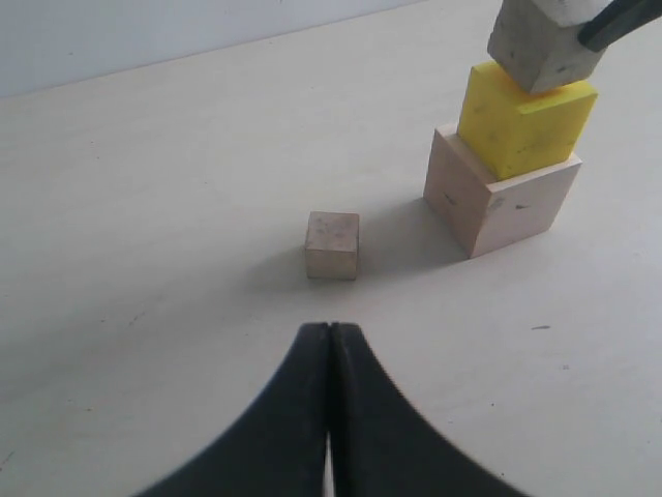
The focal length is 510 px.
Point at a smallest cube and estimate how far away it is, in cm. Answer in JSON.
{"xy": [332, 244], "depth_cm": 38.7}
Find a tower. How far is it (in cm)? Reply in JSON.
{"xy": [502, 202], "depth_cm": 37.7}
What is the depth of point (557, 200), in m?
0.408
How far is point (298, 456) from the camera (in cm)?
6.7
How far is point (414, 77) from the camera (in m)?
0.597
